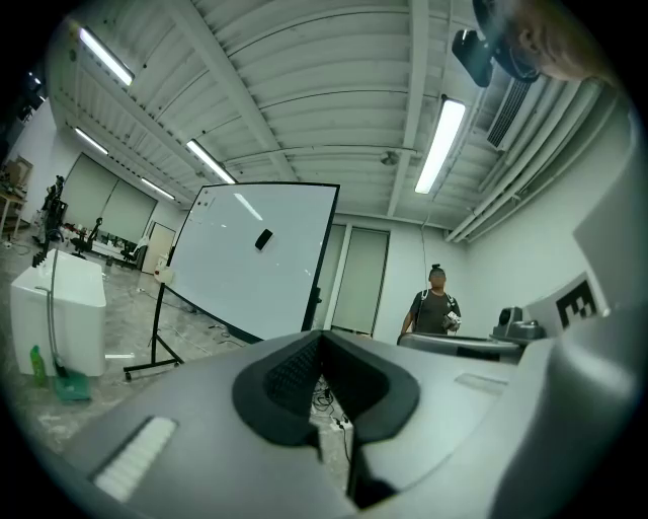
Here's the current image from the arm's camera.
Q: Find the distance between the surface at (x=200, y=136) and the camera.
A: Approximately 146.3 cm.
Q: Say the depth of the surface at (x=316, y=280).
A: Approximately 63.4 cm.
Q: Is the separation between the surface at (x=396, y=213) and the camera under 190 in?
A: Yes.
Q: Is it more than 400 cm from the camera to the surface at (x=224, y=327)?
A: No.
